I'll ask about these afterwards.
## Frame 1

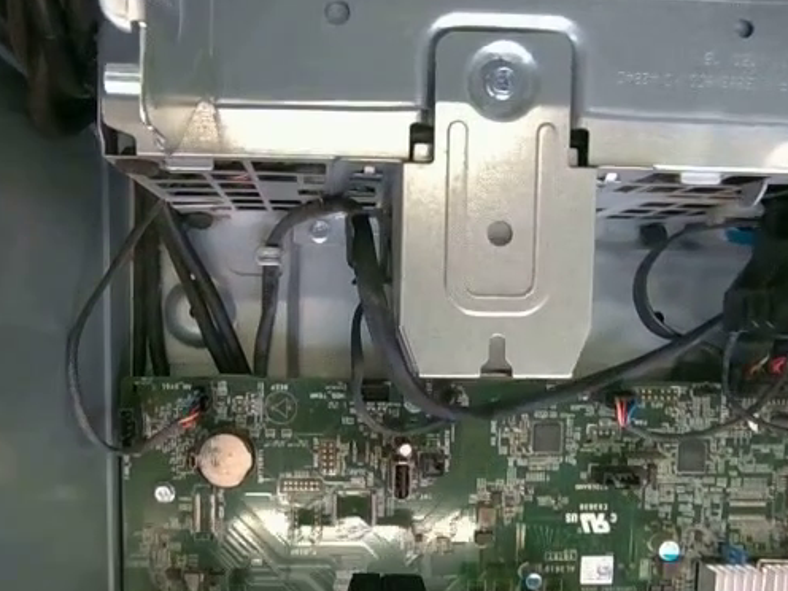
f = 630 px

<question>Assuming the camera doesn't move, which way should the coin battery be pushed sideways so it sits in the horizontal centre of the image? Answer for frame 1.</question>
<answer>Right</answer>
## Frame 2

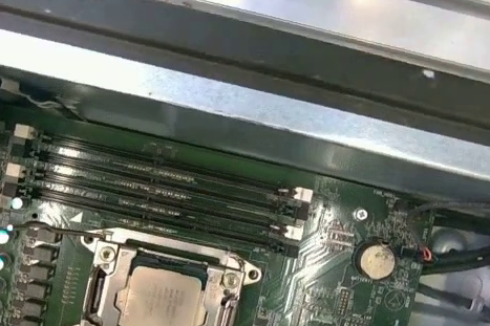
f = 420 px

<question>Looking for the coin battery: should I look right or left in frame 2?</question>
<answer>Right</answer>
